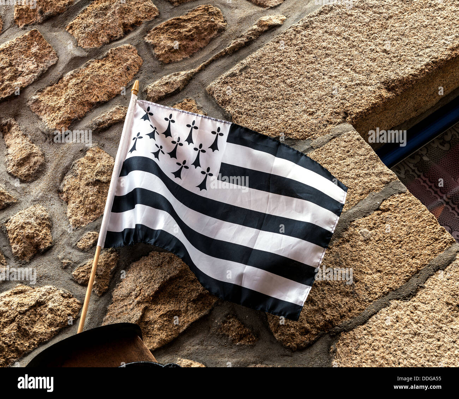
Comparing the breton flag at <223, 204> with the sandy colored stone at <187, 76>, the object at greater depth is the sandy colored stone.
The longest side of the sandy colored stone at <187, 76> is approximately 0.337m.
Judging from the image, the breton flag at <223, 204> is about 0.405m long.
